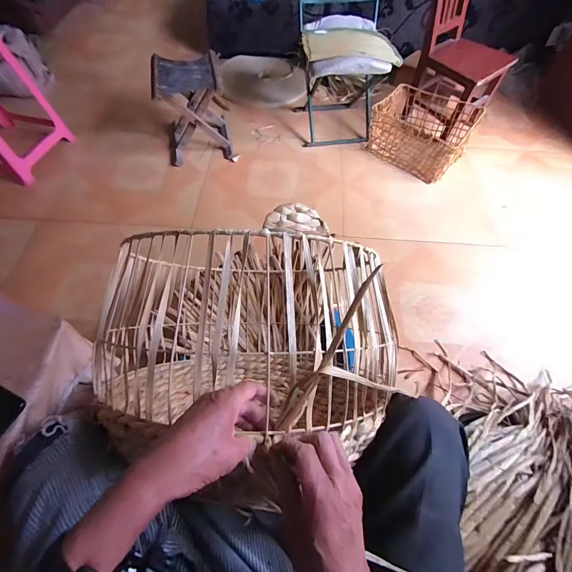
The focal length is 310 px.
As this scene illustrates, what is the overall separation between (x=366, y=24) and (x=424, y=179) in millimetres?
683

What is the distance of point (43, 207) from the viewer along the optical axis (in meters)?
1.18

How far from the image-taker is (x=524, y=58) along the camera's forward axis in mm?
1605

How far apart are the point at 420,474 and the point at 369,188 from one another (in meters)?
1.16

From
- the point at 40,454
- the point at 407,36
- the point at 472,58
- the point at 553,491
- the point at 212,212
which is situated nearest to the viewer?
the point at 40,454

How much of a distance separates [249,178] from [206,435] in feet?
4.07

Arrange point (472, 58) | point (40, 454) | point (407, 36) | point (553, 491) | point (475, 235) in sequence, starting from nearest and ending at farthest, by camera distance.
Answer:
point (40, 454)
point (553, 491)
point (475, 235)
point (472, 58)
point (407, 36)

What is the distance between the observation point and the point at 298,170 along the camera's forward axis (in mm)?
1363

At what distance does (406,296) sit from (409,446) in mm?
747

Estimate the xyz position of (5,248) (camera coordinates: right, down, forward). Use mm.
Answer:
(-1058, -142, 1162)

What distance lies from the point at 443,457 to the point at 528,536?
1.506 feet

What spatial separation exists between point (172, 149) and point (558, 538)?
5.549ft

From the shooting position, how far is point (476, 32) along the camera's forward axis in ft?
5.25

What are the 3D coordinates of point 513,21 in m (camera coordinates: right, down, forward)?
(1.144, -1.327, 1.536)

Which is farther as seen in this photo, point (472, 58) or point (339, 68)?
point (472, 58)

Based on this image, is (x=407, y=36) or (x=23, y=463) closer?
(x=23, y=463)

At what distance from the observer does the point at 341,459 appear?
1.087 ft

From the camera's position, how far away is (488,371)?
3.059 ft

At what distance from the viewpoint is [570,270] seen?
3.794 ft

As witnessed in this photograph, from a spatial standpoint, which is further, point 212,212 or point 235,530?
point 212,212

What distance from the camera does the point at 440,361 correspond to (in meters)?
0.96

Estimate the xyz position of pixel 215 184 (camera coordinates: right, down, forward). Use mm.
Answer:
(-310, -445, 1350)

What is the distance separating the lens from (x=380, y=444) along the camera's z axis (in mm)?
445
